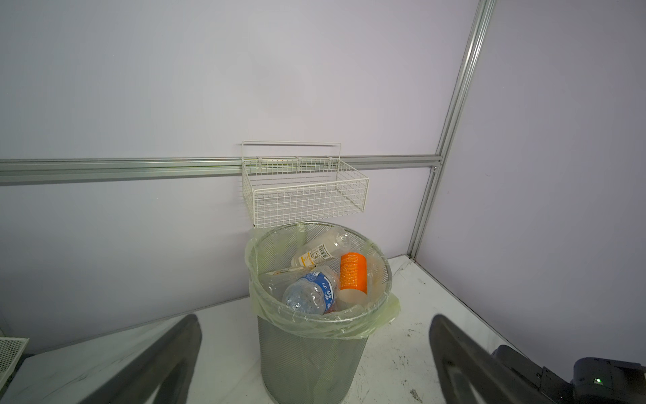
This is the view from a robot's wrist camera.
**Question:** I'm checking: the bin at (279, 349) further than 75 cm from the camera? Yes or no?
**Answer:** No

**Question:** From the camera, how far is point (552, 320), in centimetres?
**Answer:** 60.3 cm

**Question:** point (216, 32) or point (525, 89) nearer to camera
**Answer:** Point (216, 32)

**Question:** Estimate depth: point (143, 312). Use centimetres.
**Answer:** 59.2 cm

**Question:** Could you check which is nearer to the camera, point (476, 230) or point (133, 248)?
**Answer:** Point (133, 248)

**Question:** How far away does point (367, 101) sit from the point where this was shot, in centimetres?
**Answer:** 62.9 cm

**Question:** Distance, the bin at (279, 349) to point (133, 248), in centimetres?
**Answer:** 41.0 cm

